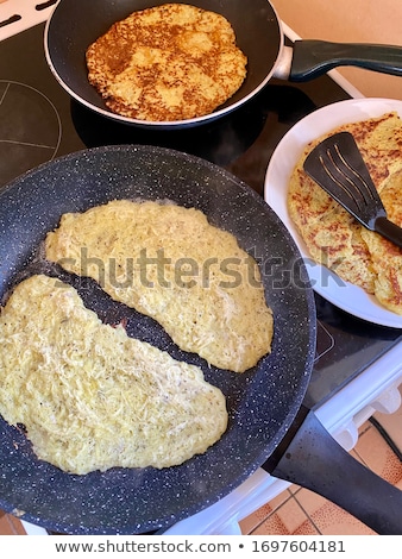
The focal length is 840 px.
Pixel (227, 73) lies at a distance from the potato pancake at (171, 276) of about 179 millimetres.
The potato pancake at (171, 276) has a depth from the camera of 643 millimetres.
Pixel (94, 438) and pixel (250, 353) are 130 millimetres apart.
